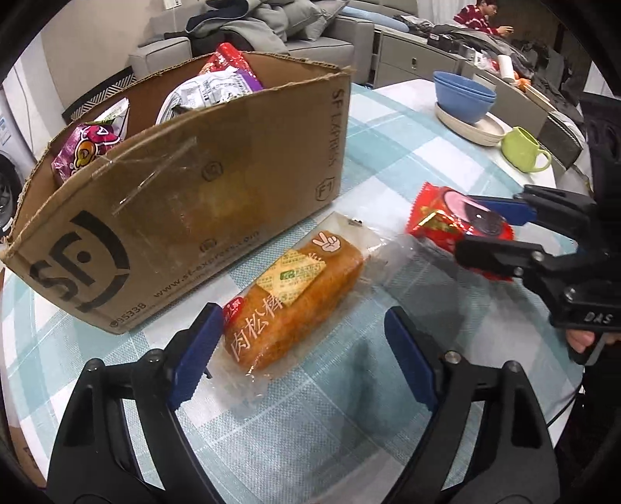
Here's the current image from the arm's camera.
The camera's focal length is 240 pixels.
**How far does the cardboard box at (217, 202) lie from the point of view of this shot in inches? Use a full sentence.**
The picture puts the cardboard box at (217, 202) at a depth of 4.2 in.

**Which one is more in the foreground, the bread pack at (295, 295) or the surface at (229, 289)? Use a full sentence.**
Between the bread pack at (295, 295) and the surface at (229, 289), the one closer to the camera is the bread pack at (295, 295).

**What's the camera's distance to the surface at (151, 251) in inches? Use a full sentence.**
The picture puts the surface at (151, 251) at a depth of 3.8 in.

**Say the depth of the surface at (151, 320). Measure in inches. Use a full sentence.**
Seen from the camera, the surface at (151, 320) lies at a depth of 5.3 in.

**The surface at (366, 420) — depth in inches? Use a full sentence.**
The camera depth at the surface at (366, 420) is 4.2 in.

**What is the depth value of the surface at (326, 242) in inches? Use a full sentence.**
Along the camera's viewing axis, the surface at (326, 242) is 5.2 in out.

